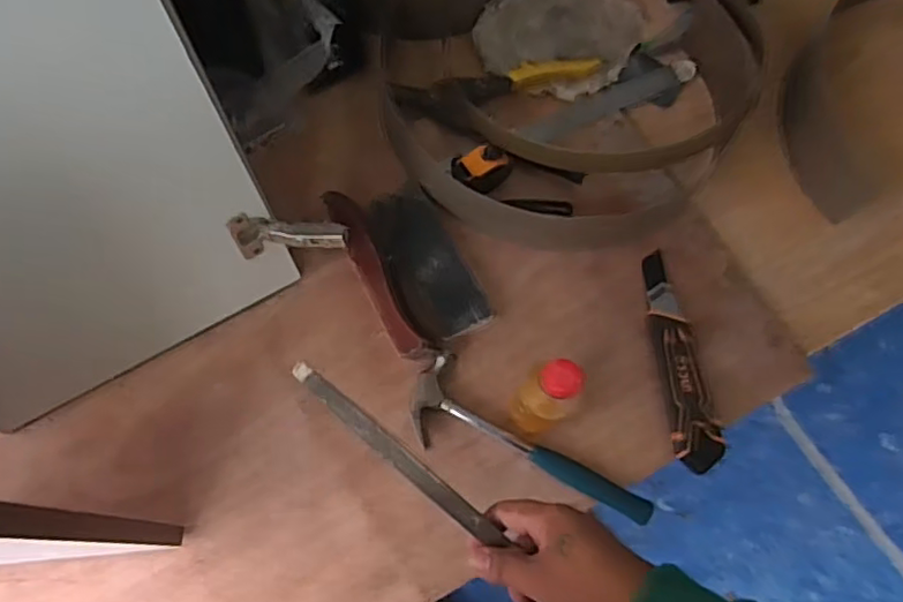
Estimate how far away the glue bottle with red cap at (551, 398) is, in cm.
63.5
